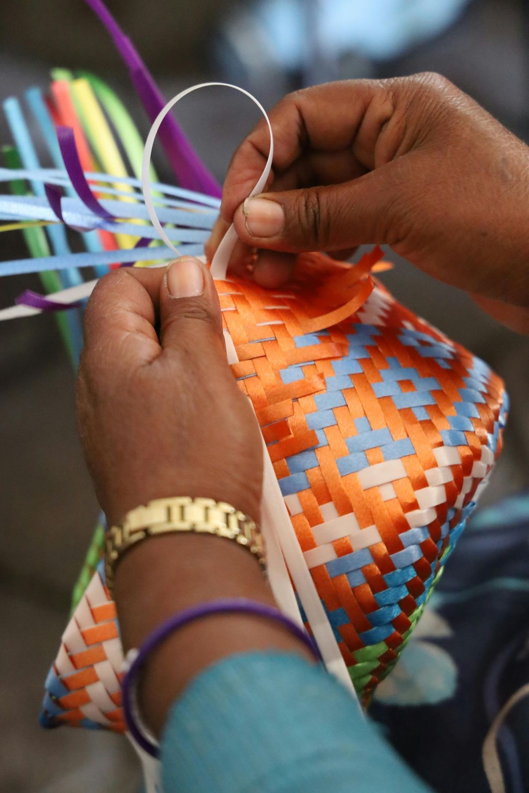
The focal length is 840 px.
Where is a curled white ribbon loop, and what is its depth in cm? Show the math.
Pixel: (146, 182)
Endpoints: (198, 84), (214, 277)
Apparent span = √((214 − 198)² + (277 − 84)²) = 194 px
True span ≈ 8.8 cm
Depth = focal length × true span / apparent span = 840 × 8.8 / 194 = 38.1 cm
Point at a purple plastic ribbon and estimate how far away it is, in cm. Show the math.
Pixel: (75, 176)
Endpoints: (58, 126), (98, 216)
Apparent span = √((98 − 58)² + (216 − 126)²) = 98 px
True span ≈ 4.5 cm
Depth = focal length × true span / apparent span = 840 × 4.5 / 98 = 38.6 cm
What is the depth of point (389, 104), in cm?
41.0
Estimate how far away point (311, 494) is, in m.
0.336
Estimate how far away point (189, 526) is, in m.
0.280
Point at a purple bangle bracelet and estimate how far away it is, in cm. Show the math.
Pixel: (180, 623)
Endpoints: (123, 696), (270, 606)
Apparent span = √((270 − 123)² + (696 − 606)²) = 172 px
True span ≈ 5.4 cm
Depth = focal length × true span / apparent span = 840 × 5.4 / 172 = 26.4 cm
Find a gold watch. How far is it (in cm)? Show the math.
Pixel: (176, 523)
Endpoints: (105, 537), (251, 519)
Apparent span = √((251 − 105)² + (537 − 519)²) = 147 px
True span ≈ 5.0 cm
Depth = focal length × true span / apparent span = 840 × 5.0 / 147 = 28.6 cm
